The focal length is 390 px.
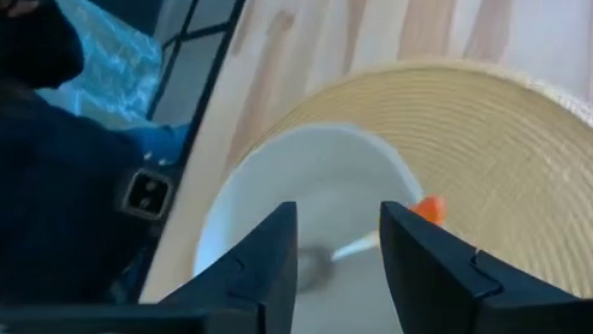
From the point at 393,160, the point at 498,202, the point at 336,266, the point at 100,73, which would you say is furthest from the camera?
the point at 100,73

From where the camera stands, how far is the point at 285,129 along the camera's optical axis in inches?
14.56

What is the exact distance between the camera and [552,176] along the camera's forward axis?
0.23 meters

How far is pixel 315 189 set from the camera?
310 millimetres

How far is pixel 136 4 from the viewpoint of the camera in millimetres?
2432

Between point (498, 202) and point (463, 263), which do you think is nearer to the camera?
point (463, 263)

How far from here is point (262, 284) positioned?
0.06 m

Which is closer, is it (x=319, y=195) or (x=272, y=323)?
(x=272, y=323)

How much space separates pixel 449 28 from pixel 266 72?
0.635 feet

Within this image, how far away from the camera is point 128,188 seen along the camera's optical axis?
15.75 inches

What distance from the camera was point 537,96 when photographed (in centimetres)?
24.6

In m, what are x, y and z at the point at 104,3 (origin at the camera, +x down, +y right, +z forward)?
(-0.938, -1.097, 2.236)

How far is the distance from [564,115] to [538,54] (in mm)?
51

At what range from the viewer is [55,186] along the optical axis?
80.7cm

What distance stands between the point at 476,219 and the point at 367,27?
0.20 m

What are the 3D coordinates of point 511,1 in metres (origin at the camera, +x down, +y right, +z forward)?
(-0.123, 0.160, 0.281)

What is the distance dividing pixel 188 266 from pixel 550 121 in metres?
0.33

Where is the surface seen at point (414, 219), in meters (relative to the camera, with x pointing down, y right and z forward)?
(0.013, 0.029, 0.094)

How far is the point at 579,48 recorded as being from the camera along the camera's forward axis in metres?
0.24

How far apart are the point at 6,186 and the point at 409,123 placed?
776mm

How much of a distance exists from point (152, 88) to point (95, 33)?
409 mm

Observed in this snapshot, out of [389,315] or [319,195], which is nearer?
[389,315]

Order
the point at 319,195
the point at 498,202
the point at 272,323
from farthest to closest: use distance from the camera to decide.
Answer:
the point at 319,195, the point at 498,202, the point at 272,323
